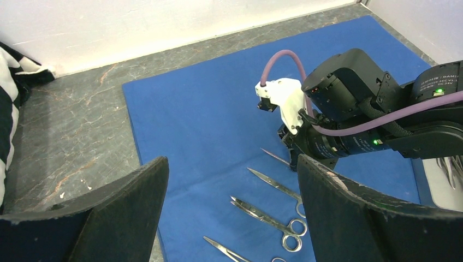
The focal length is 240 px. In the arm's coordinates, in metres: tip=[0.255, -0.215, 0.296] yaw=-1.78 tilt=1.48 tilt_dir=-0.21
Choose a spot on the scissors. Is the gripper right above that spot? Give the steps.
Scissors: at (273, 217)
Going straight down, the gripper lands at: (231, 240)
Offset right in the picture ≈ 0.070 m
Offset up in the picture ≈ 0.036 m
Picture right, in the arm's axes = (cos(yaw), sin(yaw)) = (cos(-1.78), sin(-1.78)) = (-0.208, -0.978)
Picture up, in the arm's axes = (-sin(yaw), cos(yaw)) = (0.978, -0.208)
Move = offset right · picture right + offset up · picture up = 0.070 · (-0.208, -0.978) + 0.036 · (0.978, -0.208) = (0.021, -0.076) m
New position = tip + move = (0.255, -0.215) + (0.021, -0.076) = (0.276, -0.291) m
Distance to move = √(0.021² + (-0.076)²) = 0.079 m
Lined up (within 0.02 m)? 0.079 ≥ 0.02, so no
